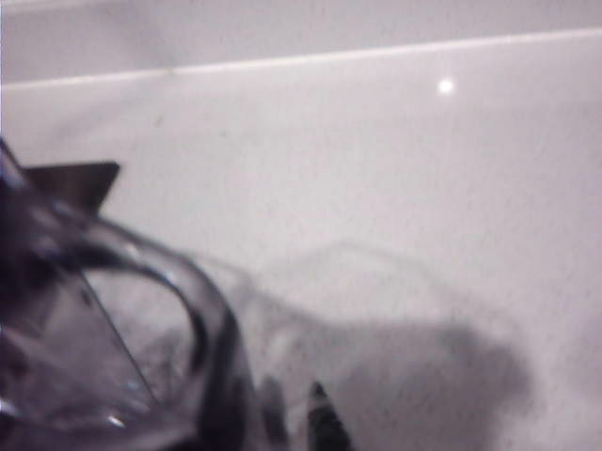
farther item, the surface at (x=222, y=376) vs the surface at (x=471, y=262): surface at (x=471, y=262)
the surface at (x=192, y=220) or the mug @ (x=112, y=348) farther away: surface at (x=192, y=220)
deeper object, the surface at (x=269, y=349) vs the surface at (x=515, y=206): surface at (x=515, y=206)
